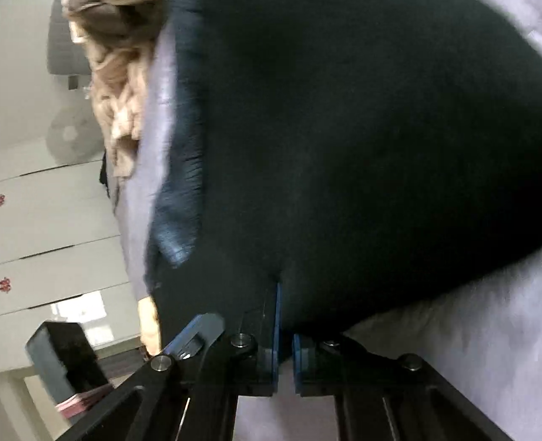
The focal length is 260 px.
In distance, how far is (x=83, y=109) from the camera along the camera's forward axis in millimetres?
1526

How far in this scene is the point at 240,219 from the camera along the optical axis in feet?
0.531

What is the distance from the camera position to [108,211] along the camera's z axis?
73.23 inches

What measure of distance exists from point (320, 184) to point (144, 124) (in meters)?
0.367

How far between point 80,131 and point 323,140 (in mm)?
2343

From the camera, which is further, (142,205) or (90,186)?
(90,186)

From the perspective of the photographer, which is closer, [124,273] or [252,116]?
[252,116]

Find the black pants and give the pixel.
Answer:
(372, 127)

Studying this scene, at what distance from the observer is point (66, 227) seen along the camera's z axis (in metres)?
1.593

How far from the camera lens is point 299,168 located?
0.397ft

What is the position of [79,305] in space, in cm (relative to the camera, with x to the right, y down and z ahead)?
(-141.5, 60.9, 144.6)

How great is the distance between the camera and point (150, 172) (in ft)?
1.123

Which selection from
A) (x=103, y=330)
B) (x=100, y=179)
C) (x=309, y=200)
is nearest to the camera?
(x=309, y=200)

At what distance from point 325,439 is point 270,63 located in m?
0.245

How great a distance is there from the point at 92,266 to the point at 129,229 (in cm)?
134.4

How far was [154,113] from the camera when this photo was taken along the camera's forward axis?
11.66 inches

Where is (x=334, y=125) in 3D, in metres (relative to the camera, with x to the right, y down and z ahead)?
(0.027, -0.041, 0.104)

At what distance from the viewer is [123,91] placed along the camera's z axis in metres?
0.378
